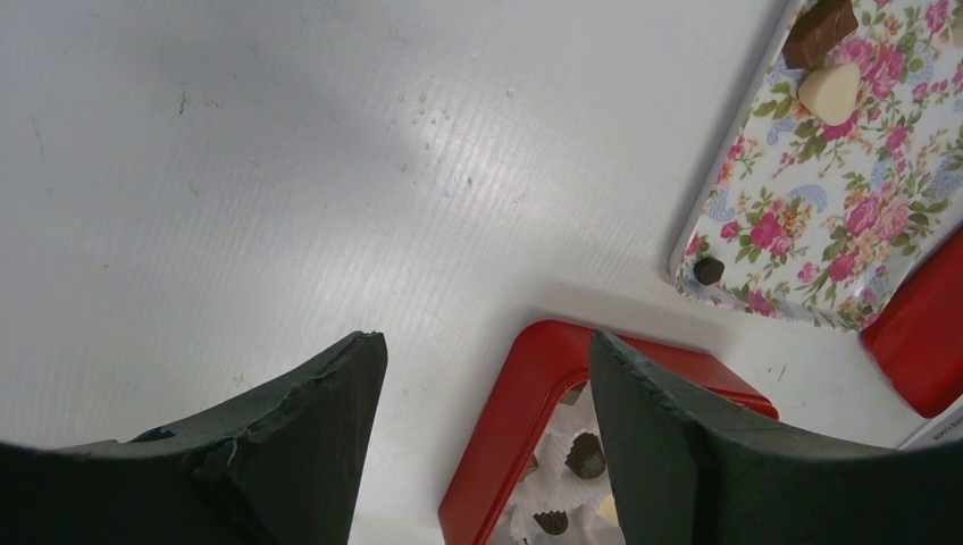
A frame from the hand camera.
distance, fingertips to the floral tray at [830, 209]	312 millimeters
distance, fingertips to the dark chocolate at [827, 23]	267 millimeters
